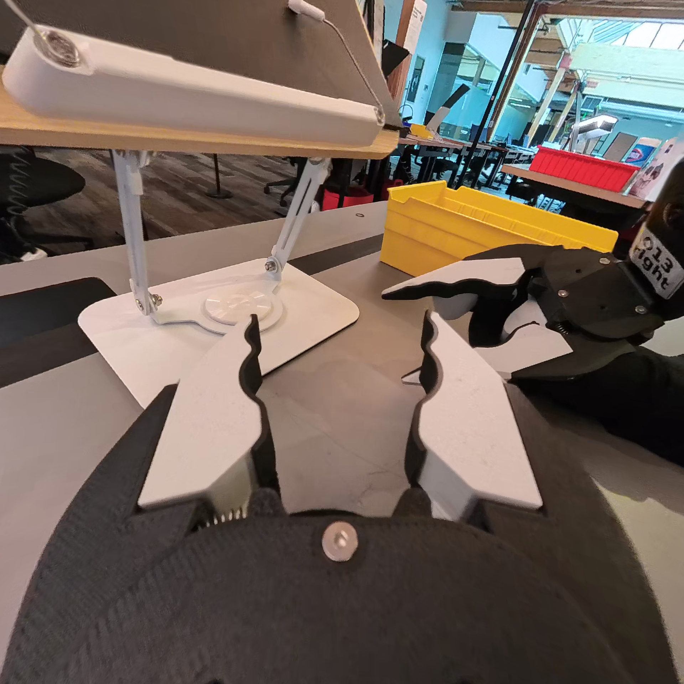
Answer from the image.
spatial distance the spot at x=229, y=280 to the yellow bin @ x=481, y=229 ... 29.8 cm
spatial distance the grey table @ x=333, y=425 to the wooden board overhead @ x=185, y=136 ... 19.0 cm
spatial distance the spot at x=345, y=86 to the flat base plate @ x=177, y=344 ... 24.6 cm
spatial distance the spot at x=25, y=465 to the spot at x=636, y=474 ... 40.7 cm
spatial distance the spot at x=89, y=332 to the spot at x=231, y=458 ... 24.7 cm
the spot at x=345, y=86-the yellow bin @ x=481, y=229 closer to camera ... the spot at x=345, y=86
